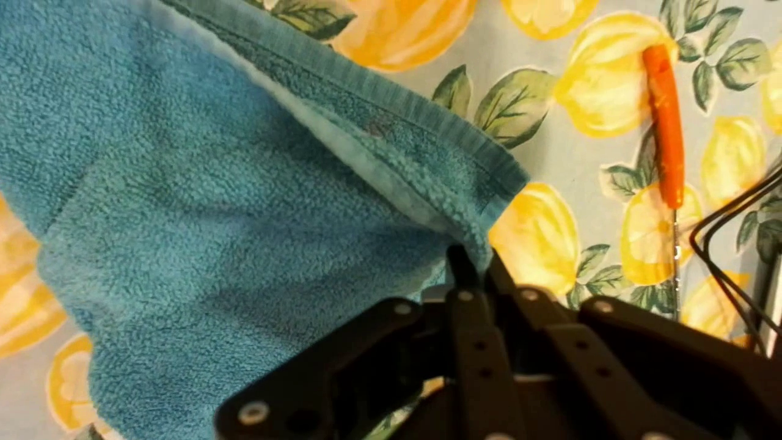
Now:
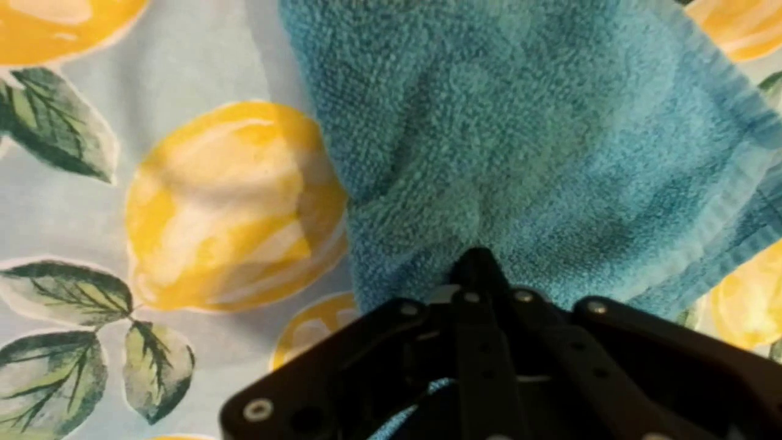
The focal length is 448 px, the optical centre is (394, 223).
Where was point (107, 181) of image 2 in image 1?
out of view
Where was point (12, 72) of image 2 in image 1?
out of view
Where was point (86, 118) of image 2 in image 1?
out of view
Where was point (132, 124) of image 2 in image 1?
out of view
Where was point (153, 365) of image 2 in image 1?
out of view
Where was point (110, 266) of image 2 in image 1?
out of view
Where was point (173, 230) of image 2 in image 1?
out of view
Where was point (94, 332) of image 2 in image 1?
out of view
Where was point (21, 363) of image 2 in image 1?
out of view
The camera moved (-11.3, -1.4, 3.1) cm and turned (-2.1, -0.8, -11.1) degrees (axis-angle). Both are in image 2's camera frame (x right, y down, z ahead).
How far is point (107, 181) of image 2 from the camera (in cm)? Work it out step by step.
Match in image 1: out of view, so can't triangulate
Depth by eye ≈ 13.2 cm
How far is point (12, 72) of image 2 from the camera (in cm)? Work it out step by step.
Match in image 1: out of view, so can't triangulate
Depth by eye ≈ 11.7 cm
